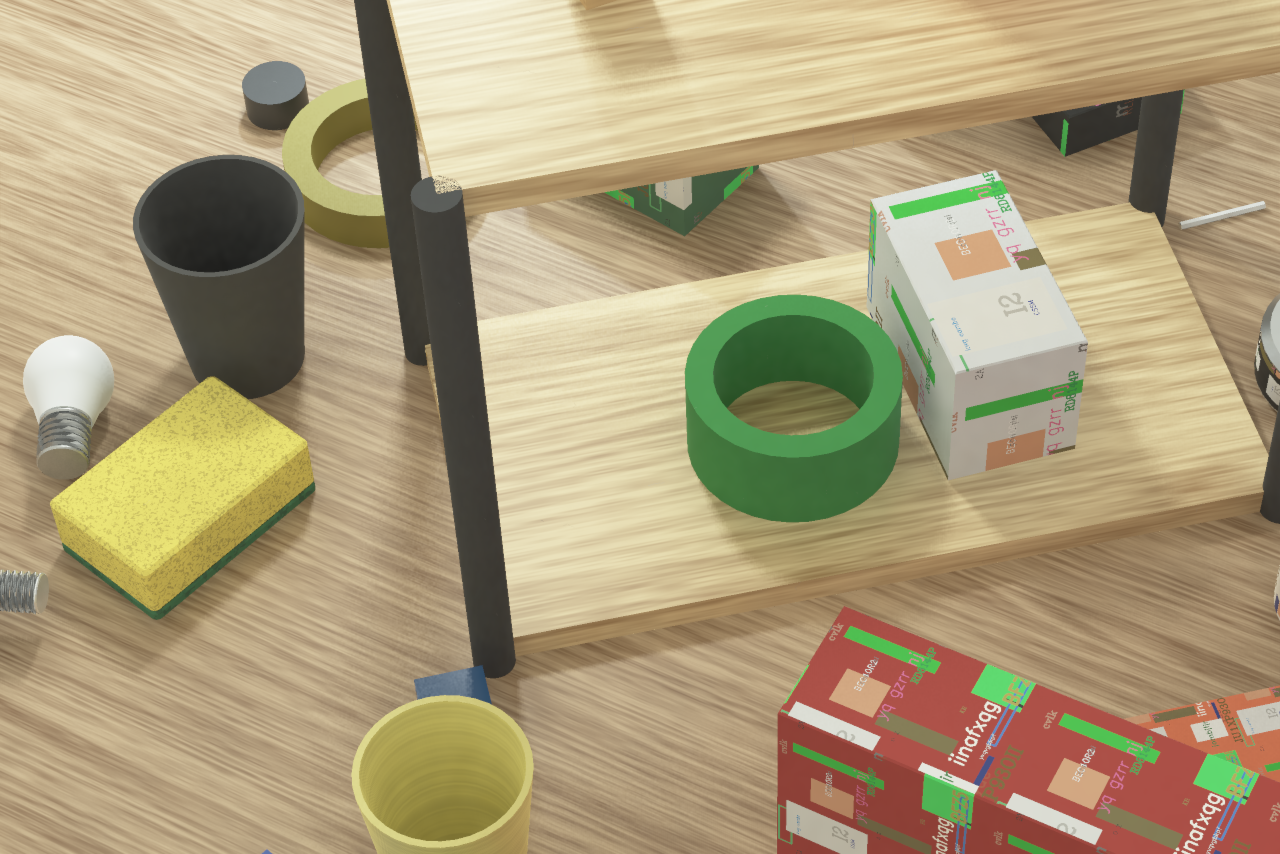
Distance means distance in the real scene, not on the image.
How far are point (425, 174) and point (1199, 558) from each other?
0.47 meters

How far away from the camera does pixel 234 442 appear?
1390 mm

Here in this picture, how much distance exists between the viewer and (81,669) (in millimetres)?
1351

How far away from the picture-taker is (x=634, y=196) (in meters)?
1.52

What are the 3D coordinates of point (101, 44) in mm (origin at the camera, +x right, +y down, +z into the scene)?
(-303, -215, 1633)

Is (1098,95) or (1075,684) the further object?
(1075,684)

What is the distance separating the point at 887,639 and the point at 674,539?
29.3 centimetres

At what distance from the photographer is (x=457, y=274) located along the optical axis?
113.6 centimetres

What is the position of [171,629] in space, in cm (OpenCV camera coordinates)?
(-22.0, 9.5, 136.4)

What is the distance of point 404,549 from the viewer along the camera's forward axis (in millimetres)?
1391

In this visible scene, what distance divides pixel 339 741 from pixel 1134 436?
40.8cm

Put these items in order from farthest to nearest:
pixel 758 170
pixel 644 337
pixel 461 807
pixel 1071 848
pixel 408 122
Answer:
pixel 758 170 → pixel 644 337 → pixel 408 122 → pixel 461 807 → pixel 1071 848

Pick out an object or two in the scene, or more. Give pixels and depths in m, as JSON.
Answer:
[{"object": "sponge", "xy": [183, 496], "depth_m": 1.369}]

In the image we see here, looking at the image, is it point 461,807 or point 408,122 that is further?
point 408,122

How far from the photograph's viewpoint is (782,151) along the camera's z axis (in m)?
1.14

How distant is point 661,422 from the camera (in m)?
1.42

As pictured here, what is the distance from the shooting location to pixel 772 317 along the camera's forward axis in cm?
139.5

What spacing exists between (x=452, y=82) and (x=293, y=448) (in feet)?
0.95
